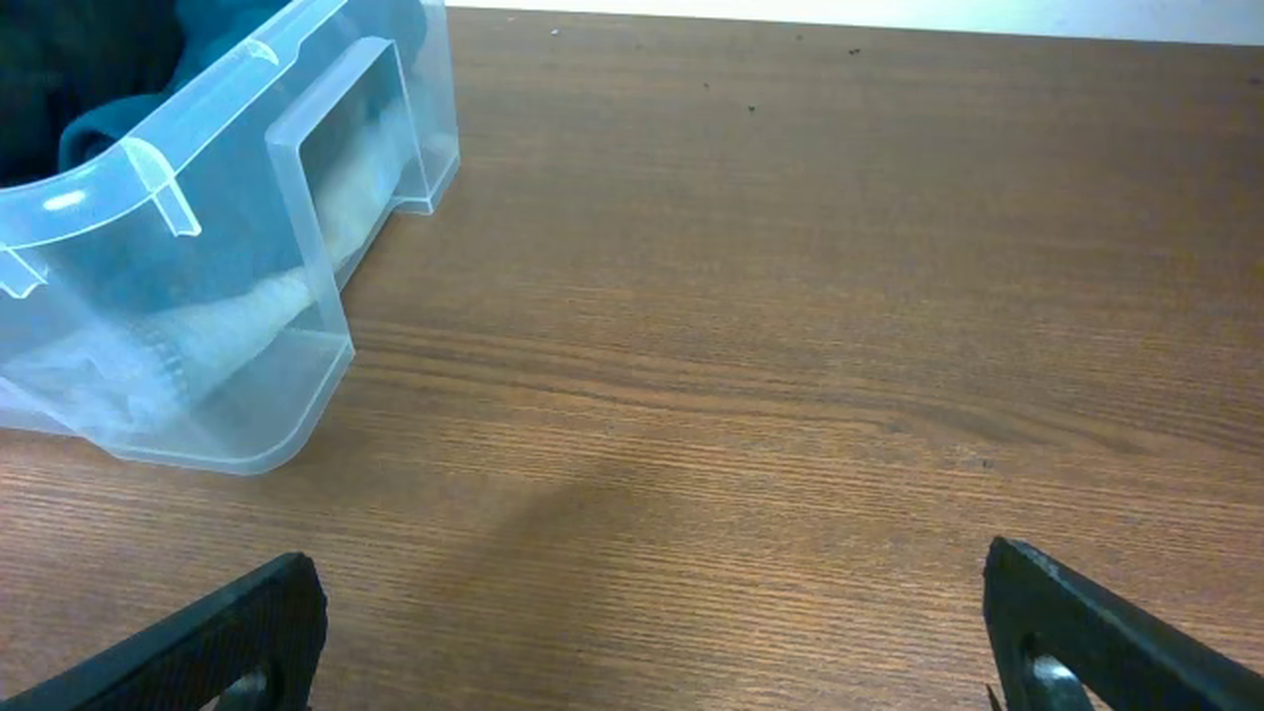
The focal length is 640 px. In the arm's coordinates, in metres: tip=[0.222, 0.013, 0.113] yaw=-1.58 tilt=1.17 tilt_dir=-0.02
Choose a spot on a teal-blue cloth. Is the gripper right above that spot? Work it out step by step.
Teal-blue cloth: pixel (89, 129)
Spot straight below the gripper: below the image
Offset right in the image: about -0.173 m
Offset up in the image: about 0.151 m
Image right, in the arm's axes = (cos(yaw), sin(yaw)) = (cos(-1.58), sin(-1.58)) = (-0.009, -1.000)
Image up, in the arm's axes = (-sin(yaw), cos(yaw)) = (1.000, -0.009)
Move = offset right * image right + offset up * image up = -0.173 * (-0.009, -1.000) + 0.151 * (1.000, -0.009) = (0.153, 0.172) m
New position = tip + move = (0.222, 0.013) + (0.153, 0.172) = (0.375, 0.185) m
Length of the move = sqrt(0.153^2 + 0.172^2) = 0.230 m
Lined up (within 0.02 m)? 0.230 >= 0.02, so no
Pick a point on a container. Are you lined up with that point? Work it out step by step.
Container: pixel (182, 247)
Spot straight below the gripper: below the image
Offset right in the image: about -0.134 m
Offset up in the image: about 0.114 m
Image right, in the arm's axes = (cos(yaw), sin(yaw)) = (cos(-1.58), sin(-1.58)) = (-0.009, -1.000)
Image up, in the arm's axes = (-sin(yaw), cos(yaw)) = (1.000, -0.009)
Move = offset right * image right + offset up * image up = -0.134 * (-0.009, -1.000) + 0.114 * (1.000, -0.009) = (0.115, 0.133) m
New position = tip + move = (0.222, 0.013) + (0.115, 0.133) = (0.337, 0.146) m
Length of the move = sqrt(0.115^2 + 0.133^2) = 0.176 m
Lined up (within 0.02 m)? 0.176 >= 0.02, so no
